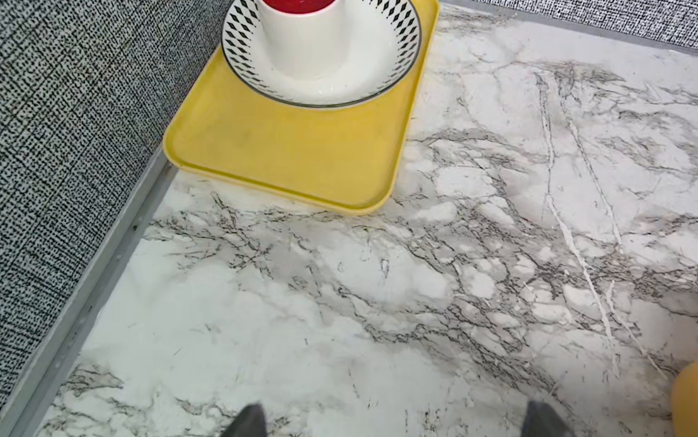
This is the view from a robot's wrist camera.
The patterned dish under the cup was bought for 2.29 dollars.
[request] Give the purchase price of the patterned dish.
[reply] The patterned dish was bought for 2.29 dollars.
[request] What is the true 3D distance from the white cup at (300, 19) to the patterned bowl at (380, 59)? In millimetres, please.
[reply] roughly 106 mm
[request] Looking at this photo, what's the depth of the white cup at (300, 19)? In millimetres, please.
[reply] roughly 363 mm
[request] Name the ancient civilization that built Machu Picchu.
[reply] Machu Picchu was built by the Inca civilization.
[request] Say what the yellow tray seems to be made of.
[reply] It seems to be made of plastic.
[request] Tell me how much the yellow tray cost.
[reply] I can't tell what the yellow tray cost from the photo.
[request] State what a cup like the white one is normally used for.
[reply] It is normally used for holding drinks.
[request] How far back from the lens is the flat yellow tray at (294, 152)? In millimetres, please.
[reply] roughly 402 mm
